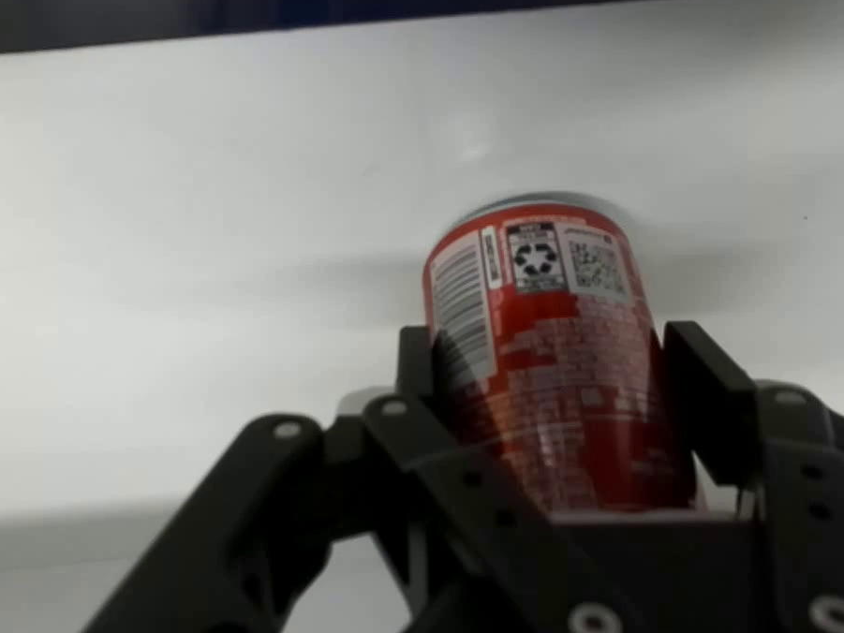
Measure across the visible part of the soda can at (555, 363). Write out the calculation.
Physical size ≈ 4.8 cm
Endpoints: (450, 391), (655, 337)
Size in the image = √((655 - 450)² + (391 - 337)²) = 212 px
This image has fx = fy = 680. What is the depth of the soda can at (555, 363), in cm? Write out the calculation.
Depth = focal length × physical size / size in the image = 680 × 4.8 / 212 = 15.4 cm
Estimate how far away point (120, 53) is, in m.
0.136
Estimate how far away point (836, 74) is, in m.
0.152
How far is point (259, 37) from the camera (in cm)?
13.6
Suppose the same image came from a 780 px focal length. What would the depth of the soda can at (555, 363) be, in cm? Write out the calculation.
Depth = focal length × physical size / size in the image = 780 × 4.8 / 212 = 17.7 cm
